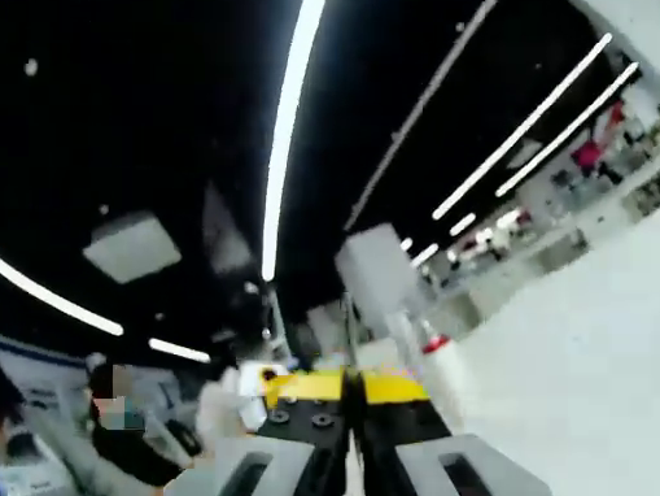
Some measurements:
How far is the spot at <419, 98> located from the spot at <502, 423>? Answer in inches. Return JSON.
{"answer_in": 115.6}
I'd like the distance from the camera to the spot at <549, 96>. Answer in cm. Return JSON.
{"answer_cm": 273.5}
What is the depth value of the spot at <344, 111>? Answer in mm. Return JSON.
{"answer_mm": 2571}
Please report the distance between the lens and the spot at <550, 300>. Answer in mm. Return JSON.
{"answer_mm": 526}
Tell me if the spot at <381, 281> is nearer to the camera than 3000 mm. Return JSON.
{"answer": false}
